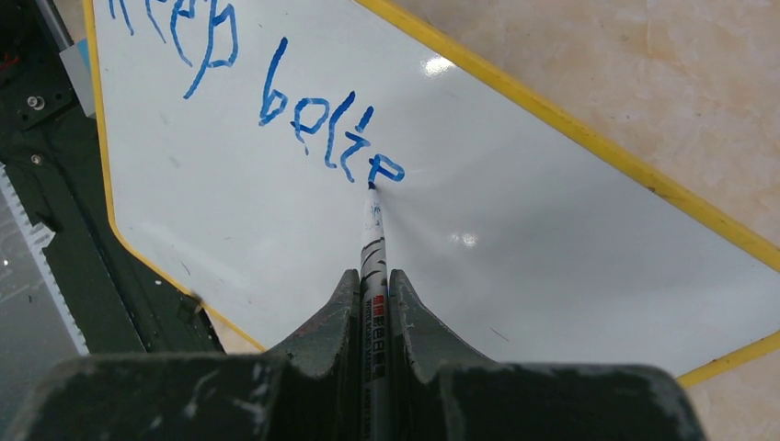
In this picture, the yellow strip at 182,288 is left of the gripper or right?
left
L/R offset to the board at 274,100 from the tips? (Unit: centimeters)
left: 5 centimeters
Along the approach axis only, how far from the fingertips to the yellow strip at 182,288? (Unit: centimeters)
about 9 centimeters
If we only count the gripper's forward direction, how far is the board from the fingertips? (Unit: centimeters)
about 9 centimeters
